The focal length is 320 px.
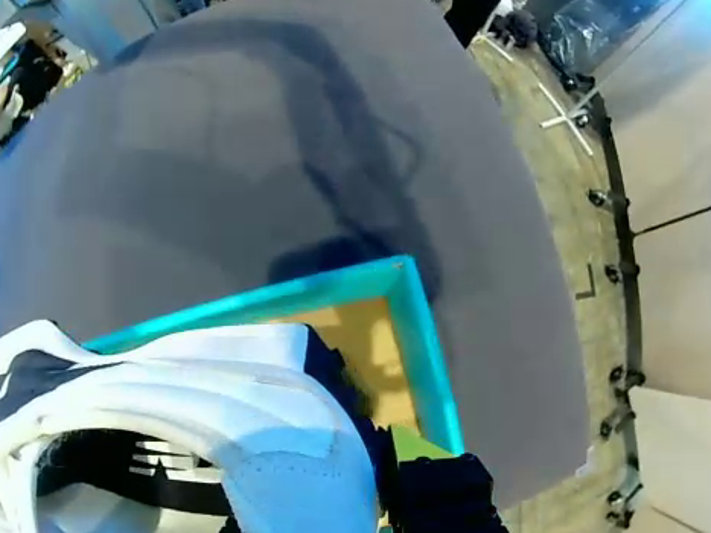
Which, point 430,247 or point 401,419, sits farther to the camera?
point 430,247

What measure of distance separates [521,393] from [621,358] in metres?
1.325

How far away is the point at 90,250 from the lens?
364 mm

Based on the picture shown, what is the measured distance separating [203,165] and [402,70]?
31.4 cm

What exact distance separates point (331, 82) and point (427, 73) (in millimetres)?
143

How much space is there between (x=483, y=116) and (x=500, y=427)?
0.419m

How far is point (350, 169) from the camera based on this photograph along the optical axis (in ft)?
1.254

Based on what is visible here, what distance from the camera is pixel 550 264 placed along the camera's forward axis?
364 millimetres

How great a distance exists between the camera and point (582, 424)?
324 mm

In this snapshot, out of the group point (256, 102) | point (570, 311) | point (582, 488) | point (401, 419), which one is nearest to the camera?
point (401, 419)

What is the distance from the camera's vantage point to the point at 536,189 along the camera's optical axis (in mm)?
384

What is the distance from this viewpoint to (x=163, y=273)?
0.358 m

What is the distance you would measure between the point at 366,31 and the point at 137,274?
50.7 centimetres

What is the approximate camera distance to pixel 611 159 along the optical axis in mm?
1262

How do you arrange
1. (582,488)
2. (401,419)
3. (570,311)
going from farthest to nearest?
(582,488) → (570,311) → (401,419)

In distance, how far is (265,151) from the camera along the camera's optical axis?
0.387 metres

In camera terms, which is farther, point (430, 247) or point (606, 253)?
point (606, 253)

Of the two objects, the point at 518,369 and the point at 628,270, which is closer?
the point at 518,369

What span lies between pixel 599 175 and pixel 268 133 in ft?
5.341

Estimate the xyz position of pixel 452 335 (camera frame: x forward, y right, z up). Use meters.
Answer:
(0.346, 0.110, -0.077)

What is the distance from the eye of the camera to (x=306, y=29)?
0.435 m

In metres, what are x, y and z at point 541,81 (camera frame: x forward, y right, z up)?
(1.357, 1.005, 1.066)

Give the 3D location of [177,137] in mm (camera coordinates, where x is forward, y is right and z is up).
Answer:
(393, -258, 195)
